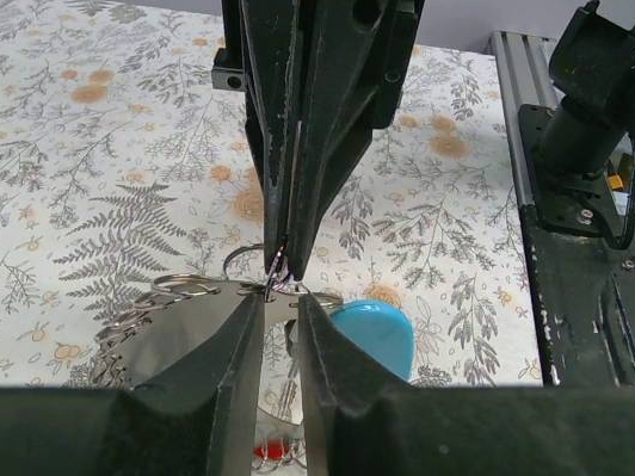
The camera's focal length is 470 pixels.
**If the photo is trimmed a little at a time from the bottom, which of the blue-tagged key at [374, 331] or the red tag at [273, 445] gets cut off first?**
the red tag

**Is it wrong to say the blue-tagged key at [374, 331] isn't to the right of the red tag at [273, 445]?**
yes

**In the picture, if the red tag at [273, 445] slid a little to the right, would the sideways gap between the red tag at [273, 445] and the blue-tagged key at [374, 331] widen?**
no

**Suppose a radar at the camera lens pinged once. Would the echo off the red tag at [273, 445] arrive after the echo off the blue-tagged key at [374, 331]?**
yes

